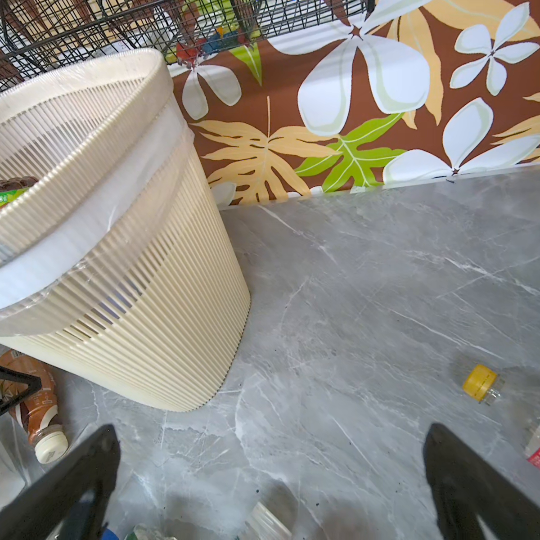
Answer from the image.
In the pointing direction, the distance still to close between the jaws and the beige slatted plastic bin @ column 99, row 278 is 0.110 metres.
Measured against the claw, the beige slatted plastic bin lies left.
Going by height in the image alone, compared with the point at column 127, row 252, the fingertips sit lower.
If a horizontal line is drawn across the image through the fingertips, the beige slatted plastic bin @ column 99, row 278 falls above it.
